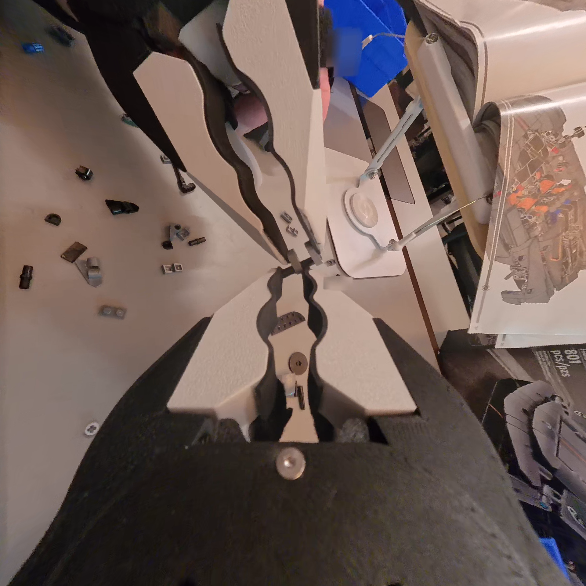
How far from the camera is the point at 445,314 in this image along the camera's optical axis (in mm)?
479

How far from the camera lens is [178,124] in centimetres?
10.6

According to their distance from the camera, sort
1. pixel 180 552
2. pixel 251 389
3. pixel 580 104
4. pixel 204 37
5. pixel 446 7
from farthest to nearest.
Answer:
pixel 446 7 > pixel 580 104 > pixel 204 37 > pixel 251 389 > pixel 180 552

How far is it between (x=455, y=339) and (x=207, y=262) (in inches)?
16.83

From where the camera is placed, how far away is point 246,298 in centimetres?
10.5

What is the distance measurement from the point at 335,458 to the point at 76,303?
0.713 feet

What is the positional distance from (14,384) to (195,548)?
0.20 m

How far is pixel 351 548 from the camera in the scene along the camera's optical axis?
3.9 centimetres

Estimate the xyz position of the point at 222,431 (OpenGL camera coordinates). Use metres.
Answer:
(-0.016, -0.032, -0.058)

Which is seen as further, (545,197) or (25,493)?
(545,197)

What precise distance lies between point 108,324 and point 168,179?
153mm

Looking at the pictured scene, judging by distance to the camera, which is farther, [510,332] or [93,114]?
[510,332]

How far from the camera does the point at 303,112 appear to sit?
97 millimetres

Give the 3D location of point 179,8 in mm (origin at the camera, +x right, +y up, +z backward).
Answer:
(-44, 111, -96)

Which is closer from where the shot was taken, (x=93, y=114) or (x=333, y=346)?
(x=333, y=346)

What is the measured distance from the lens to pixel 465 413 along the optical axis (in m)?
0.06

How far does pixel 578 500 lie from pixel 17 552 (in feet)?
1.75

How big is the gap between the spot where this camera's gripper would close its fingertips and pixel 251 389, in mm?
95

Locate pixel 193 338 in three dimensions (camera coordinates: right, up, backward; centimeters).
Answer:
(-3.4, -1.6, -8.4)

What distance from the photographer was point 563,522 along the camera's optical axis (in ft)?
1.01

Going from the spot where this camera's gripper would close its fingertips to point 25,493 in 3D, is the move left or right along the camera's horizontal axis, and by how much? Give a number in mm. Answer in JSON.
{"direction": "left", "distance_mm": 159}

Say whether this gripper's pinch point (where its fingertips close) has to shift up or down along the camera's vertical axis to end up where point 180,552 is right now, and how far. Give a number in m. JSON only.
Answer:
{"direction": "down", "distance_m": 0.056}

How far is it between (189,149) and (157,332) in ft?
0.50

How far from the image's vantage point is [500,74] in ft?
0.72

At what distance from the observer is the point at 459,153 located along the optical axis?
0.808ft

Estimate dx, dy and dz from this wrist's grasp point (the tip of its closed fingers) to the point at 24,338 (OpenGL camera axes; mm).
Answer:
(-179, -45, -11)

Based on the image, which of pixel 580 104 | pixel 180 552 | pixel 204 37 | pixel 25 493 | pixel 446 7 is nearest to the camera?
pixel 180 552
